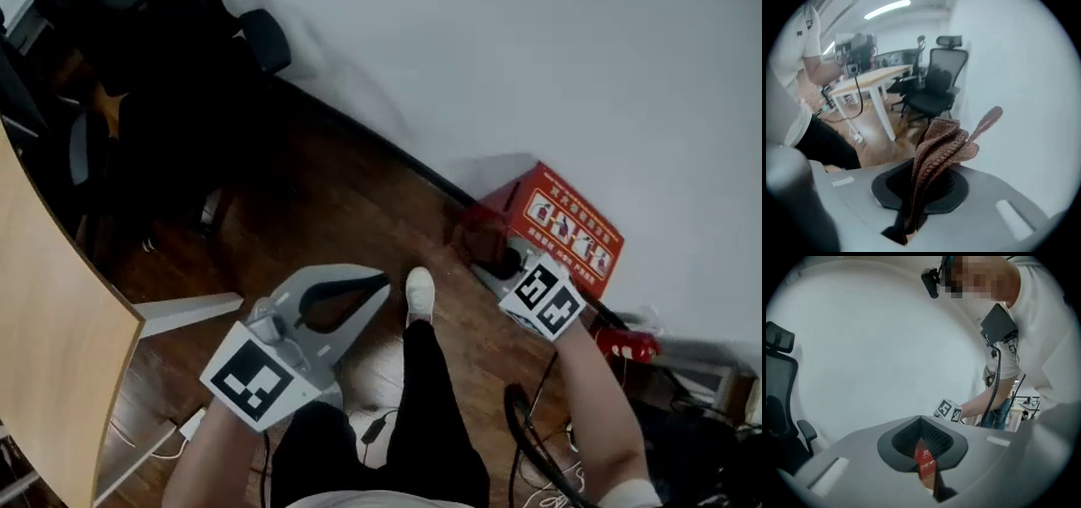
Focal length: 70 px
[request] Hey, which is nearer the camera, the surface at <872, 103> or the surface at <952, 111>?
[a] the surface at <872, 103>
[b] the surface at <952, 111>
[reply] [b]
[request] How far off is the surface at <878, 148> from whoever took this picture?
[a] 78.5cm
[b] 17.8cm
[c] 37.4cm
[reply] [a]
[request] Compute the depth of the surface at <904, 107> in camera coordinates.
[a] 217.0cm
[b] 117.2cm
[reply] [b]
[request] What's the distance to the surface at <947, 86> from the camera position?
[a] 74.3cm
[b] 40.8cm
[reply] [a]
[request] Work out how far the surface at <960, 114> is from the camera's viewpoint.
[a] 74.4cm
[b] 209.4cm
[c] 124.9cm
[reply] [a]
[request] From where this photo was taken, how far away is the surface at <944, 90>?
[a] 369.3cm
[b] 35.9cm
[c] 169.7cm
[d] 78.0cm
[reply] [d]
